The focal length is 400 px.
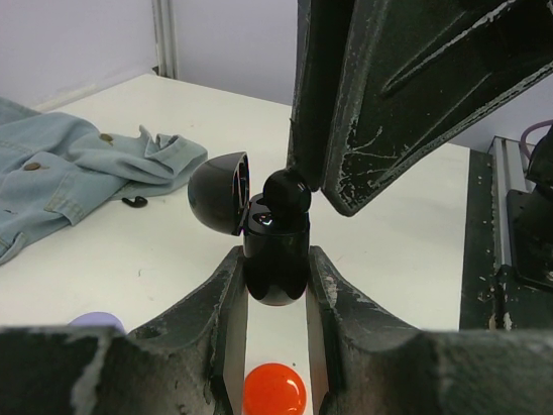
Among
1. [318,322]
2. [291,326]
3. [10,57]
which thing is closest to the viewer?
[318,322]

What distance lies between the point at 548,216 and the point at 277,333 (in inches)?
13.36

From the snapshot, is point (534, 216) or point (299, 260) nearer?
point (299, 260)

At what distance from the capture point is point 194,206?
11.9 centimetres

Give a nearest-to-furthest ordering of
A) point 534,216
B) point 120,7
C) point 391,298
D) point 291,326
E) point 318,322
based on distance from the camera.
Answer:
point 318,322 < point 291,326 < point 391,298 < point 534,216 < point 120,7

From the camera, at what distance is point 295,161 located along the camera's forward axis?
0.127 metres

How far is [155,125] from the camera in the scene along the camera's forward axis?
2.206 feet

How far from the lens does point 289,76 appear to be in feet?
2.716

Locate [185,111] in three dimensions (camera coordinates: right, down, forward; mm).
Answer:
(-169, -177, 730)

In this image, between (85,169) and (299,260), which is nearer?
(299,260)

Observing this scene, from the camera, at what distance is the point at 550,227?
444 mm

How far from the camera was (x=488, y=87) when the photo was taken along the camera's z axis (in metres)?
0.115

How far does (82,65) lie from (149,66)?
19.3cm

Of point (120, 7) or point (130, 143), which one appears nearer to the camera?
point (130, 143)

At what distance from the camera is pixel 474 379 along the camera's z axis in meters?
0.032

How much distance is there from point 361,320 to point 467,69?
82mm

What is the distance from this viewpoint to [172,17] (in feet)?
2.831

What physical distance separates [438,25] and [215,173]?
7.4cm

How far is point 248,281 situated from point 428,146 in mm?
69

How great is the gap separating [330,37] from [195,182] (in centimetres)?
5.8

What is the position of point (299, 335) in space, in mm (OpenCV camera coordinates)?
(20, 114, 349)

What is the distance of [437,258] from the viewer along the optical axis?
44.5 centimetres

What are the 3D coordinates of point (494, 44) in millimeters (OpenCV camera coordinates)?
(64, -48, 113)
